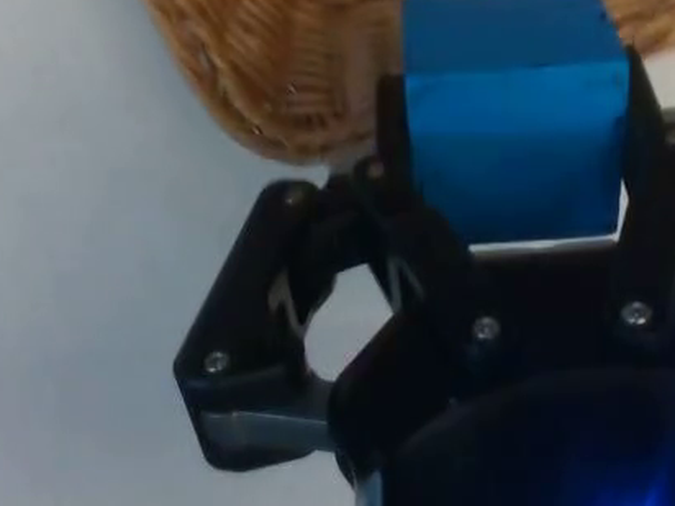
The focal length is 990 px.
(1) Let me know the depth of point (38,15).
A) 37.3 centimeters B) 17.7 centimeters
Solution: A)
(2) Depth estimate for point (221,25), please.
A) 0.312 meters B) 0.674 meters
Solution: A)
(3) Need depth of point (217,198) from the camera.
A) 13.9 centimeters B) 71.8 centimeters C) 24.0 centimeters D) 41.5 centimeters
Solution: D)
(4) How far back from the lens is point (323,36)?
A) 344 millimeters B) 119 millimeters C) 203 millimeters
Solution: A)
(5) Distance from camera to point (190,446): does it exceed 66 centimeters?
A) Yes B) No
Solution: B)
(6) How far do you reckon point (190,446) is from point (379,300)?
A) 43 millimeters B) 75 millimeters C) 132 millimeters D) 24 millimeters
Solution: C)
